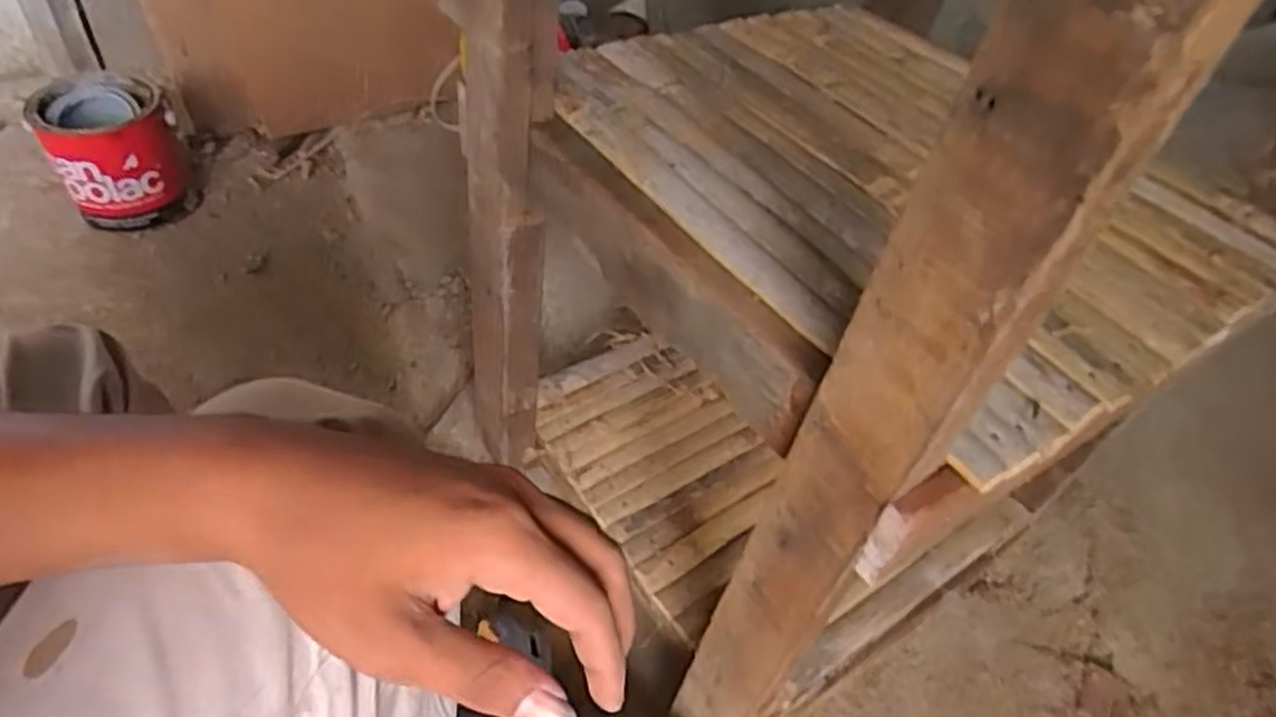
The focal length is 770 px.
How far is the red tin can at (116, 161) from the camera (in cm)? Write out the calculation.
Edges: (59, 78), (150, 226)
Physical size ~ 23.6 cm
Apparent size = sqrt((150 - 59)**2 + (226 - 78)**2) = 174 px
Distance from the camera = focal length * physical size / apparent size = 770 * 23.6 / 174 = 104.4 cm
